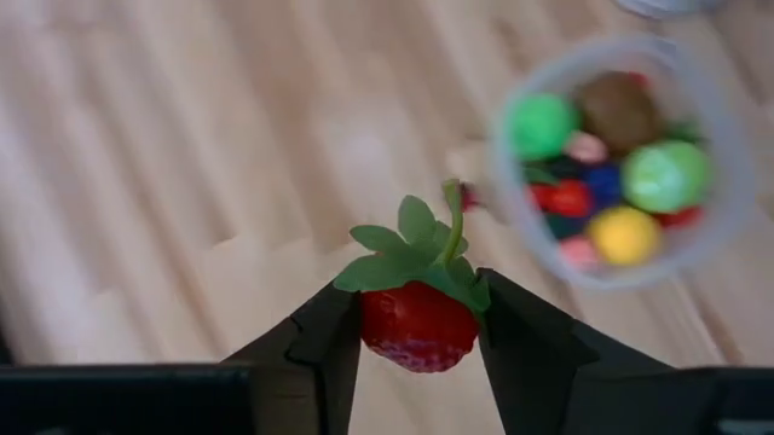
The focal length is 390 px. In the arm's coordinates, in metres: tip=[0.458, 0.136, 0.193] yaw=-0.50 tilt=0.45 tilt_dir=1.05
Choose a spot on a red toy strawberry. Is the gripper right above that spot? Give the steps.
Red toy strawberry: pixel (415, 326)
Spot straight below the gripper: (426, 289)
Gap right in the picture ~ -0.004 m
Gap up in the picture ~ -0.007 m
Picture right, in the arm's axes = (cos(yaw), sin(yaw)) = (cos(-0.50), sin(-0.50)) = (0.878, -0.479)
Picture up, in the arm's axes = (-sin(yaw), cos(yaw)) = (0.479, 0.878)
Move = gap right * picture right + gap up * picture up = -0.004 * (0.878, -0.479) + (-0.007) * (0.479, 0.878) = (-0.007, -0.004) m
Target = tip + move = (0.458, 0.136) + (-0.007, -0.004) = (0.451, 0.132) m
Distance to move = sqrt((-0.007)**2 + (-0.004)**2) = 0.008 m
Lined up (within 0.02 m)? 0.008 < 0.02, so yes
